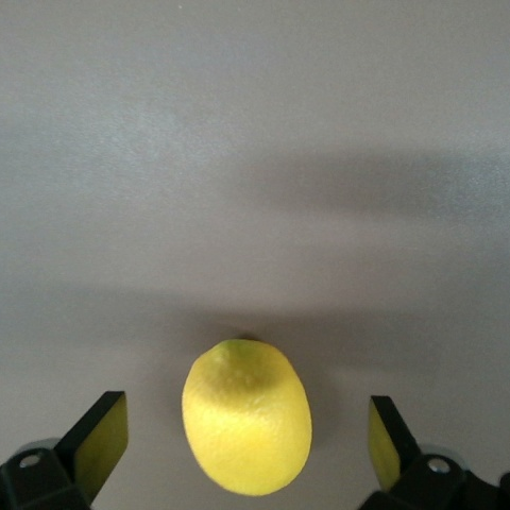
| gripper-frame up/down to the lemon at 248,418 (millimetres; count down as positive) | 10 |
